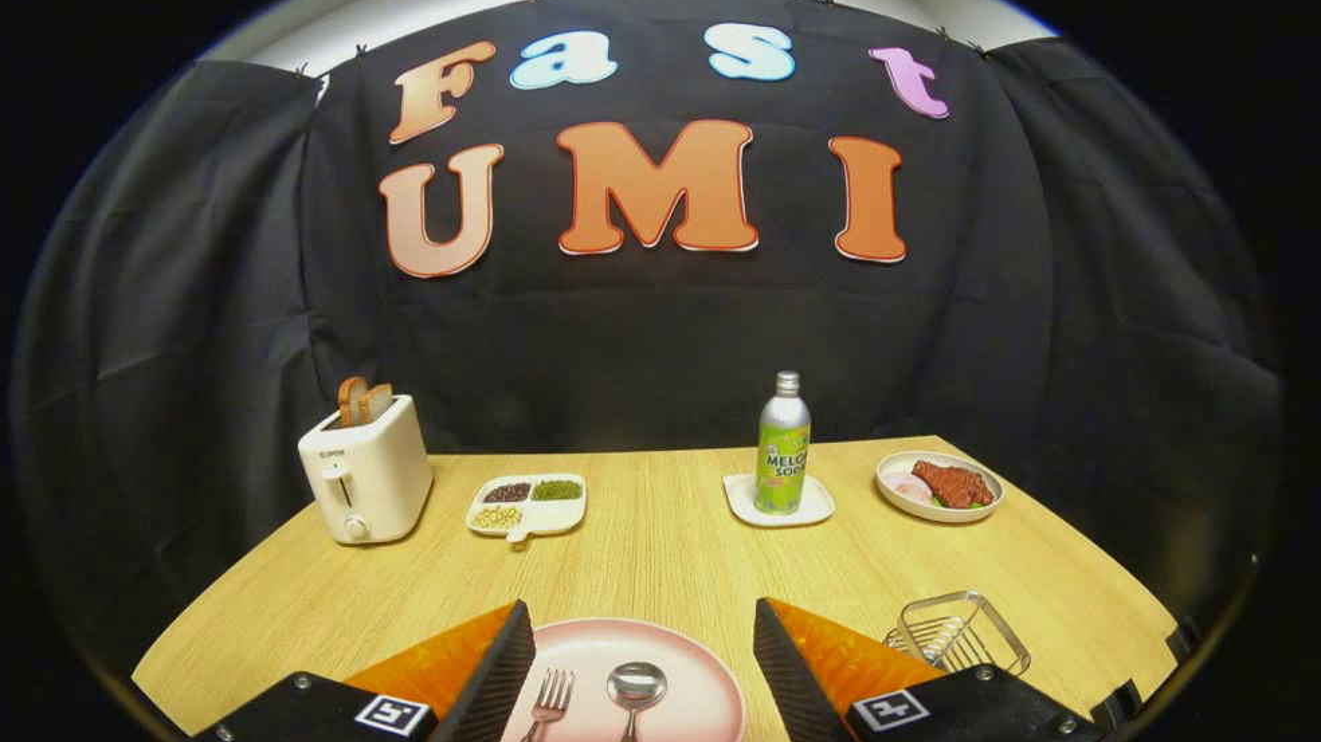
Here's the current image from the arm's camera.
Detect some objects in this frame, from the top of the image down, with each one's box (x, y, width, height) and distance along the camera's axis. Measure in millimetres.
- orange letter: [557, 119, 202, 136]; 622 mm
- orange letter: [828, 137, 78, 127]; 655 mm
- orange letter: [379, 144, 124, 134]; 703 mm
- green bottle: [753, 372, 58, 143]; 472 mm
- white toaster: [298, 394, 136, 151]; 433 mm
- brown fried meat: [912, 460, 80, 49]; 472 mm
- white divided plate: [466, 474, 121, 69]; 513 mm
- white divided plate: [724, 474, 111, 53]; 524 mm
- metal wire basket: [885, 590, 146, 85]; 278 mm

